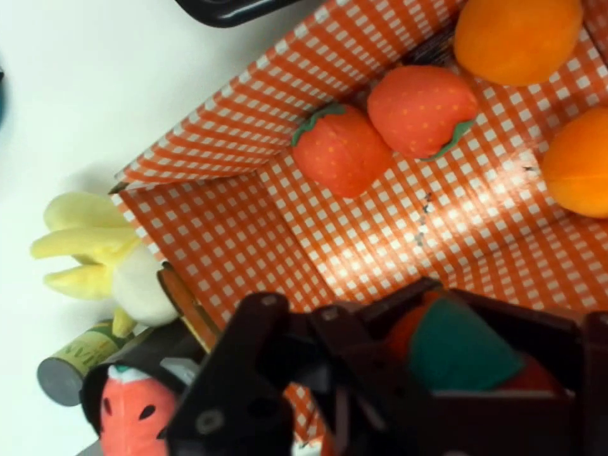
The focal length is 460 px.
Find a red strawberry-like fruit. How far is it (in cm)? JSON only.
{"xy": [422, 102], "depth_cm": 22.8}
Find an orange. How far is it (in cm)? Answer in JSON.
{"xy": [515, 33], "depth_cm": 20.7}
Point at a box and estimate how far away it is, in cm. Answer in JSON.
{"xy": [461, 222], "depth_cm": 29.4}
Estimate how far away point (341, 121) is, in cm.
24.6
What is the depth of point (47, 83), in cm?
34.3
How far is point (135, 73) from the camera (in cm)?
32.2
